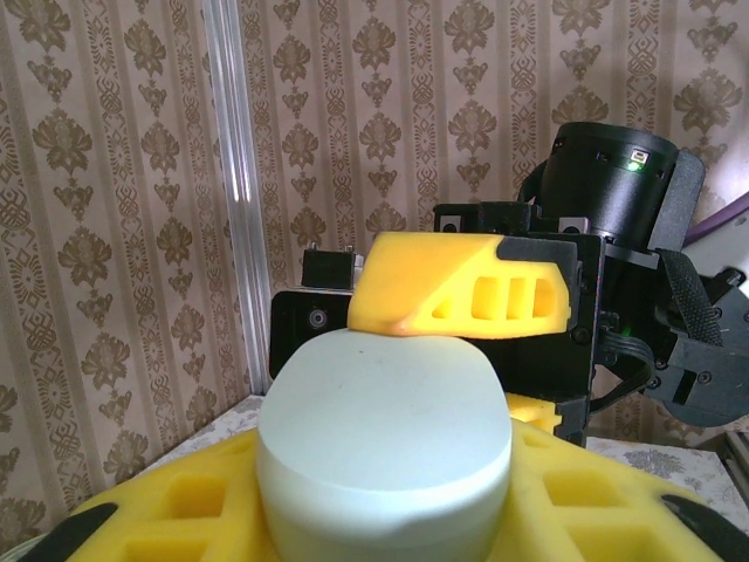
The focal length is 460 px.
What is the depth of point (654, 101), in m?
0.57
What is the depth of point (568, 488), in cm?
6.9
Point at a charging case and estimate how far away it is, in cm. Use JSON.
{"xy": [386, 432], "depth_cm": 6.5}
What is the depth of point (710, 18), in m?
0.54
